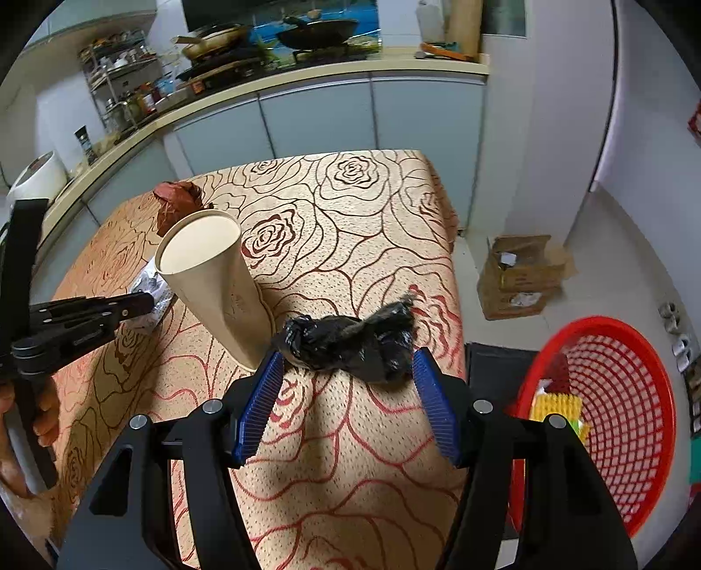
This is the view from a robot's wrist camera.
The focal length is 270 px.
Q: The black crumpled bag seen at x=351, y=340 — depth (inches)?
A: Approx. 5.1 inches.
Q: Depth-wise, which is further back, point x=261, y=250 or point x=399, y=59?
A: Point x=399, y=59.
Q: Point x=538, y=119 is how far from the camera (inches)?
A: Approx. 18.0 inches.
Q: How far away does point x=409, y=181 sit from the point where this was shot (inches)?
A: Approx. 11.1 inches.
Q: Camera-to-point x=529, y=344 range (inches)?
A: Approx. 31.3 inches.
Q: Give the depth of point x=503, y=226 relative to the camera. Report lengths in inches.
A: Approx. 30.2 inches.
